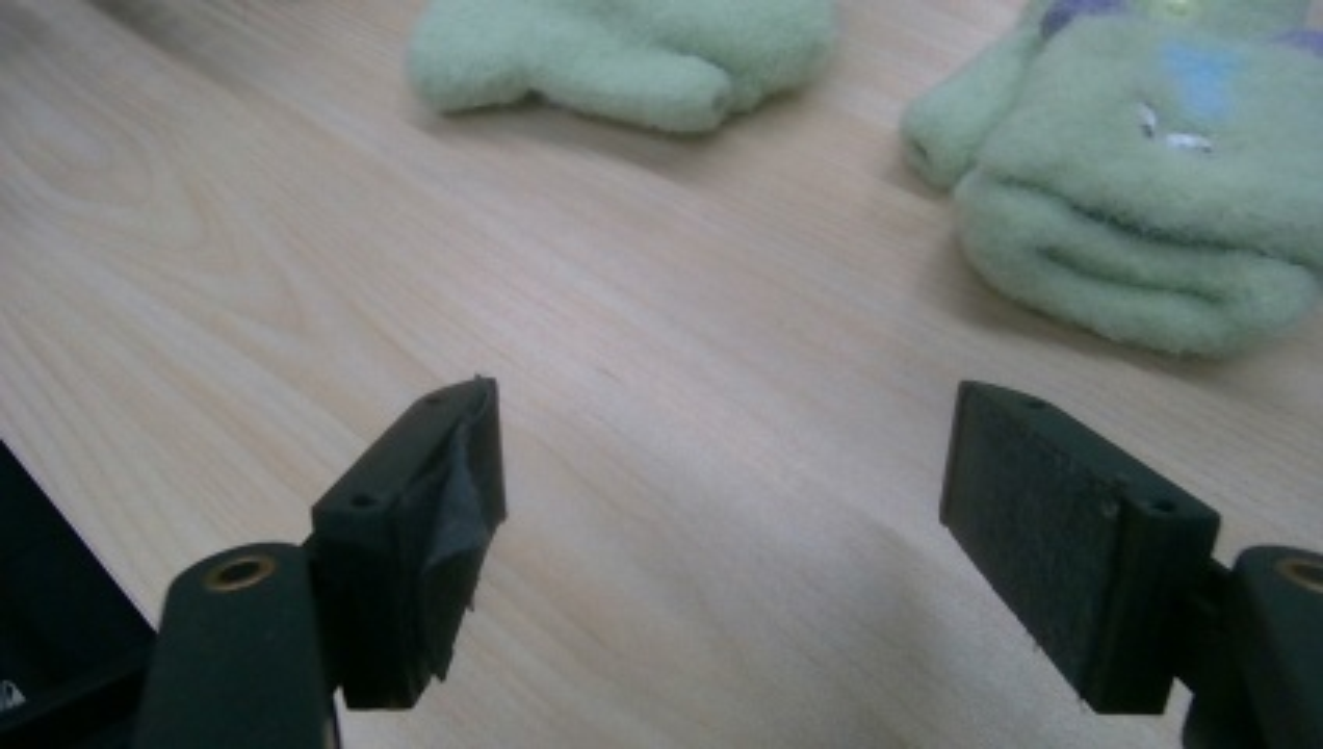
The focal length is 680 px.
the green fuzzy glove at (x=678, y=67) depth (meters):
0.187
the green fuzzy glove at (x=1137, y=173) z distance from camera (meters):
0.135
